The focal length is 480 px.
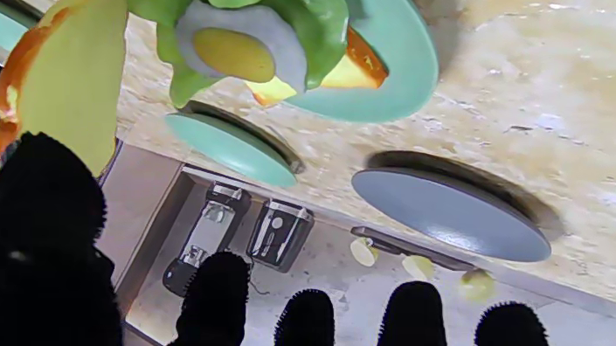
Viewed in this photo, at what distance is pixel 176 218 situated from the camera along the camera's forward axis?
0.880 meters

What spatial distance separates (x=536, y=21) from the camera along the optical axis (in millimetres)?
214

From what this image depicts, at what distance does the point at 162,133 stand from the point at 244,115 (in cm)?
31.6

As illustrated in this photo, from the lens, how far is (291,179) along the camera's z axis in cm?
58.9

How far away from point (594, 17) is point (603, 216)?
205 mm

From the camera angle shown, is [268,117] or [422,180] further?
[268,117]

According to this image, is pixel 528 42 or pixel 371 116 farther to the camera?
pixel 371 116

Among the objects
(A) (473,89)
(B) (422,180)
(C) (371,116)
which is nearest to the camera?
(A) (473,89)

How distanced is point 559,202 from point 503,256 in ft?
0.433

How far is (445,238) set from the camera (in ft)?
1.719

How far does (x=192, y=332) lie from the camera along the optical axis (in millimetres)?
122

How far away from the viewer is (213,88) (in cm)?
45.5

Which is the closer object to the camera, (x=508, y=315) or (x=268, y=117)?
(x=508, y=315)

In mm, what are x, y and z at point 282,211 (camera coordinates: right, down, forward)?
(-46, 67, 810)

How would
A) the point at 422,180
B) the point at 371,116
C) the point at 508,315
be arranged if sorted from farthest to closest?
the point at 422,180, the point at 371,116, the point at 508,315

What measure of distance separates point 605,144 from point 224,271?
0.752 feet

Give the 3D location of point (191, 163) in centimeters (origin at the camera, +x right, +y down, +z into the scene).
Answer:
(-22.5, -1.7, 90.5)

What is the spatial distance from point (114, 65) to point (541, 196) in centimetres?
30.5

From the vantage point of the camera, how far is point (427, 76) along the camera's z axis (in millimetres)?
246

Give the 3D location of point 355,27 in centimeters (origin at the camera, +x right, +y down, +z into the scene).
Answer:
(2.3, -7.3, 26.0)

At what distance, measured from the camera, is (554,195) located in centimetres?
36.1

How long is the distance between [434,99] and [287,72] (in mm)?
103

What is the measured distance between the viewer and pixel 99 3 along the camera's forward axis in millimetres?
217
